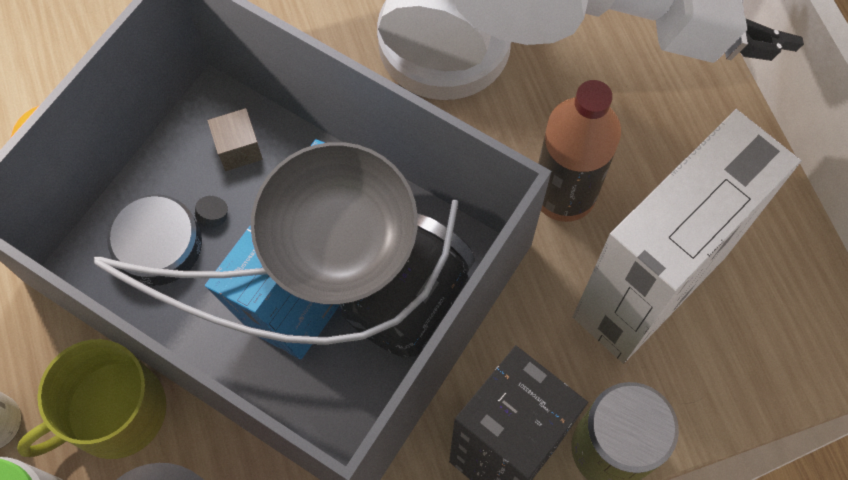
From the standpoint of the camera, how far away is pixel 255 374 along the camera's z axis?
0.943 meters

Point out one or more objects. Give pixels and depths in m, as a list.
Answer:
- box [513, 421]: 0.731 m
- bowl [334, 223]: 0.873 m

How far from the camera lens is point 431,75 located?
40.32 inches

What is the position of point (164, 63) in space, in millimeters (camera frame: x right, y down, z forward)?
(-255, -173, 987)

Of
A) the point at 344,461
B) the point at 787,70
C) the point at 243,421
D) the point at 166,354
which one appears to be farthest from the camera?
the point at 787,70

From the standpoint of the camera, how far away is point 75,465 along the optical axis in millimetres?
916

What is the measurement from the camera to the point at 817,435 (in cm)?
118.5

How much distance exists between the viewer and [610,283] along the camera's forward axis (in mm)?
833

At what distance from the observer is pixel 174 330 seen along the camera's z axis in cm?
95.9

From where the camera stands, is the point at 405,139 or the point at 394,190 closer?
the point at 394,190

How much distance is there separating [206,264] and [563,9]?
0.427m

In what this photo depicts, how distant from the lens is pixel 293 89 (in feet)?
3.248

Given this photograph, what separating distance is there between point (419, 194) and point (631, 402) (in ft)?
1.024

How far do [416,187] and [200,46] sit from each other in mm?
266

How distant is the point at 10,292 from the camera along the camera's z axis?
97.7 cm

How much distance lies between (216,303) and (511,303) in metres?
0.285

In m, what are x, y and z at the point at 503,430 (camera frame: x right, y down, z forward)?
(0.058, 0.138, 0.728)

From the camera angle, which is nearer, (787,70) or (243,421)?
(243,421)
